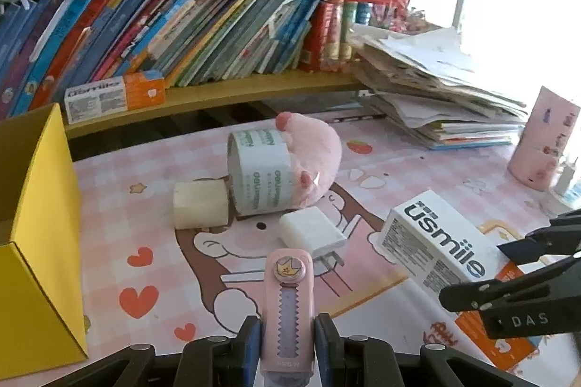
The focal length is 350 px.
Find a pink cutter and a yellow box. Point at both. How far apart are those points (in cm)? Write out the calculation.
Pink cutter: at (289, 304), depth ≈ 13.4 cm
Yellow box: at (49, 214), depth ≈ 21.1 cm
Offset in the image plane ≈ 17.9 cm
Depth offset = 21.1 - 13.4 = 7.7 cm
Total distance = √(offset in the image plane² + depth offset²) = √(17.9² + 7.7²) = 19.5 cm
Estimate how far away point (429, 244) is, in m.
0.233
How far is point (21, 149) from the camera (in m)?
0.273
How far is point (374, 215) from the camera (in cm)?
37.5
